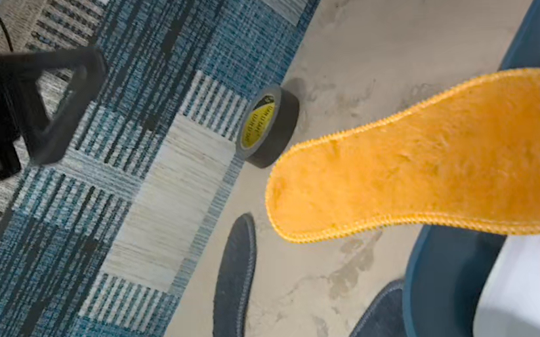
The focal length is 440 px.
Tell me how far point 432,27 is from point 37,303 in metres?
0.639

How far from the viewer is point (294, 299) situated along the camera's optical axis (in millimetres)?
426

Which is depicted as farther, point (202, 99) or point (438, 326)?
point (202, 99)

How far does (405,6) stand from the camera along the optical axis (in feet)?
1.526

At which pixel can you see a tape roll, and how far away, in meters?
[268, 126], 0.567 meters

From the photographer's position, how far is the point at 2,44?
1.990 feet

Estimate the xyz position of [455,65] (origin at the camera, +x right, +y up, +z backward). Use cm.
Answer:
(16.0, 8.2, -36.3)

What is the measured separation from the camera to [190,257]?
754 millimetres

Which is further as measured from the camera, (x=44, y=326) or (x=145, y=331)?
(x=145, y=331)

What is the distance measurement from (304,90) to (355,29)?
99 mm

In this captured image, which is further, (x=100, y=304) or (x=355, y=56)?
(x=100, y=304)

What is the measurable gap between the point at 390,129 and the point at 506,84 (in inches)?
2.34

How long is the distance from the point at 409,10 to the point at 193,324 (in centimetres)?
44.7

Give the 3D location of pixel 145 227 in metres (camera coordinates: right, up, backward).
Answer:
(-0.190, -0.086, -0.718)

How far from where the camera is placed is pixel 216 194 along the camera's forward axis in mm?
751

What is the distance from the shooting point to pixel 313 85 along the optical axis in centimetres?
57.6

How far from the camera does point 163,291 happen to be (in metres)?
0.749

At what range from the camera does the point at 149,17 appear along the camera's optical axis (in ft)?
2.182
